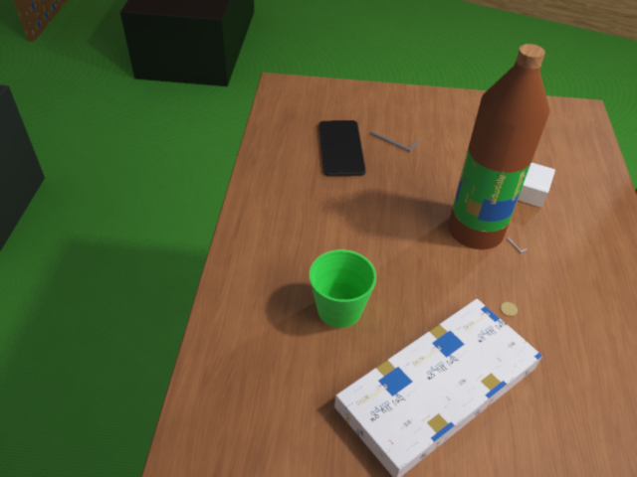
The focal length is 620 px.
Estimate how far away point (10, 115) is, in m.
2.098
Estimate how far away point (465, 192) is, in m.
0.889
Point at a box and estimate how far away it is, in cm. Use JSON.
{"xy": [435, 386], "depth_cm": 74.7}
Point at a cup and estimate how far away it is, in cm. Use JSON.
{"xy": [341, 284], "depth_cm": 86.5}
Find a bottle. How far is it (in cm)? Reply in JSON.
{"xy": [500, 152], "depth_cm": 80.7}
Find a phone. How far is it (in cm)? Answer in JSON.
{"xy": [341, 148], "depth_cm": 108.4}
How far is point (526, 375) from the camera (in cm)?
79.1
